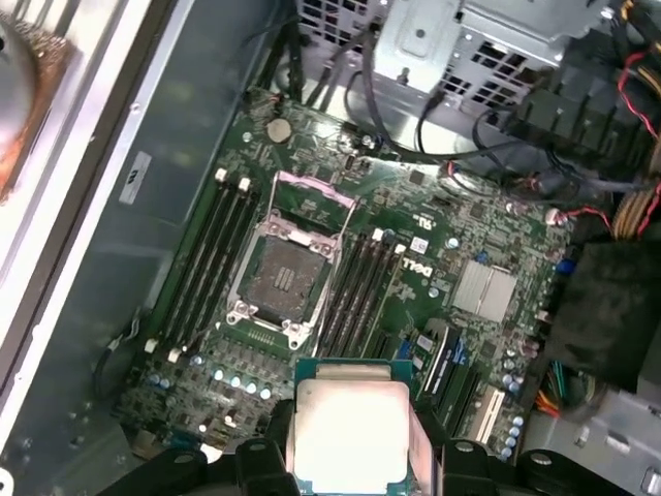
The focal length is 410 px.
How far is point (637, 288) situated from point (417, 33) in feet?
0.71

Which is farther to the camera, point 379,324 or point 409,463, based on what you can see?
point 379,324

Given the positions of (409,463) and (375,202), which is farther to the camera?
(375,202)

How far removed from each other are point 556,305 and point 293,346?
22.4cm

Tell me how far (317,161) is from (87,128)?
211 millimetres

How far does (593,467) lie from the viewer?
27.4 centimetres

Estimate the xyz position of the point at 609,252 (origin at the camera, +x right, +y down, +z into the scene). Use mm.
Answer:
(204, -1, 294)

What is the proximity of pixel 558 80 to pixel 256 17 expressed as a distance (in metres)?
0.22

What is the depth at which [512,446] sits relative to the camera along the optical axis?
0.34 metres

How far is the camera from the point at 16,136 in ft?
1.15

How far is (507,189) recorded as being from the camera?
34.5cm

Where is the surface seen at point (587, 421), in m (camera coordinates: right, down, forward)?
(0.182, 0.118, 0.286)

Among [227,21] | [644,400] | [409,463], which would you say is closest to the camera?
[409,463]

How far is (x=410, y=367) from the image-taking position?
16.0cm

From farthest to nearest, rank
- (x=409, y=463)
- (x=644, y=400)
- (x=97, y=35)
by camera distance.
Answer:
1. (x=97, y=35)
2. (x=644, y=400)
3. (x=409, y=463)

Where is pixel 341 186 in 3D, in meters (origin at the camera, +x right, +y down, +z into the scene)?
(0.010, -0.057, 0.348)

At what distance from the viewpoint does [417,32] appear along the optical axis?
270 millimetres

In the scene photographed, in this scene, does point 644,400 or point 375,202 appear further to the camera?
point 375,202

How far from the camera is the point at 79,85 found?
0.37 m

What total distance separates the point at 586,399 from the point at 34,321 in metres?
0.34

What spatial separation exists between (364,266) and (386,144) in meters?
0.10

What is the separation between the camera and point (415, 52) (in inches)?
10.61

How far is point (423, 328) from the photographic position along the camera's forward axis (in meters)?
0.33
